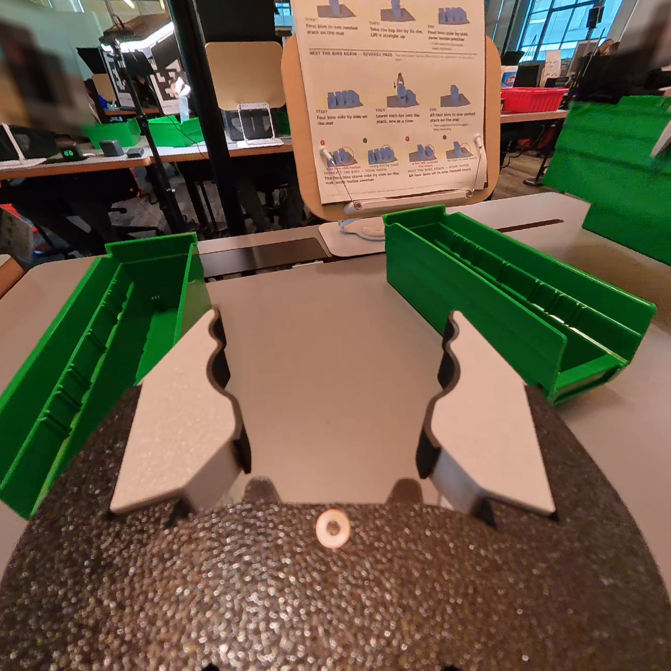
Please tell me the depth of the grey table @ (326, 345) as seen from the camera. Give it in inches.
Answer:
13.9in.
what depth is the black pole @ (203, 109) at
Give it in inches.
Answer:
24.3in.
Check whether the distance from the camera to the stand @ (391, 205) is below 30in.
Answer:
Yes.
Quick one: depth of the point at (336, 111)? Give it in inches.
Answer:
15.6in.
What depth does the camera see the point at (205, 353) at? Give it in inches.
Answer:
3.9in.
So how far away from us is the point at (477, 92) in this picture? Give it in inches.
Answer:
17.2in.
Along the optical axis, what's the offset from the point at (132, 309) to the point at (576, 18)? Give it in inches.
Answer:
173.5in.
